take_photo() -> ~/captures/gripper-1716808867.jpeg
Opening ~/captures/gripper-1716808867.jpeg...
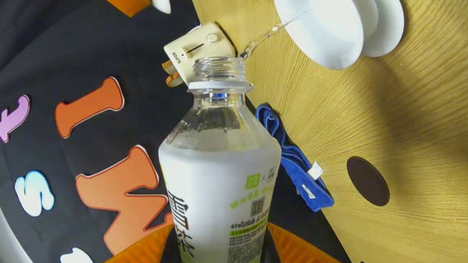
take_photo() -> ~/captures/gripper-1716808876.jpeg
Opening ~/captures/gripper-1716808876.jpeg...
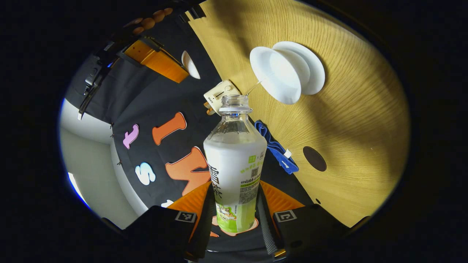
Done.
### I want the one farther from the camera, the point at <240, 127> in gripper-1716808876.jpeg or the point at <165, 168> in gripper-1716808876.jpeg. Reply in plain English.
The point at <165, 168> in gripper-1716808876.jpeg is farther.

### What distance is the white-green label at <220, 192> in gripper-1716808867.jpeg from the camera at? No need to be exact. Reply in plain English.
About 84 millimeters from the camera.

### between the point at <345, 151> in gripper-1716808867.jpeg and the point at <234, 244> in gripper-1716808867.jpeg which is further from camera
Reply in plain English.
That's the point at <345, 151> in gripper-1716808867.jpeg.

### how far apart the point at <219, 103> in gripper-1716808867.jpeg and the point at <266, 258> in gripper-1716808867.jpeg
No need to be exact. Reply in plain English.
About 93 millimeters.

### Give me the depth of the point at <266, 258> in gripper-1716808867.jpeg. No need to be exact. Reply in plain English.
It's about 101 millimeters away.

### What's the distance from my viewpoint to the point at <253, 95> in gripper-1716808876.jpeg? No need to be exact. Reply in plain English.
Roughly 392 millimeters from the viewpoint.

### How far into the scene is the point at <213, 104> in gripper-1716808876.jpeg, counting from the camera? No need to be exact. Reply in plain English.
Somewhere near 524 millimeters.

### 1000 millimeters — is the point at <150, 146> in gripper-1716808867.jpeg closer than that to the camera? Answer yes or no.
Yes

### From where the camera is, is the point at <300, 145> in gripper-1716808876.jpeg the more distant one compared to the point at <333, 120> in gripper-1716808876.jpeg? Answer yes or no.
Yes

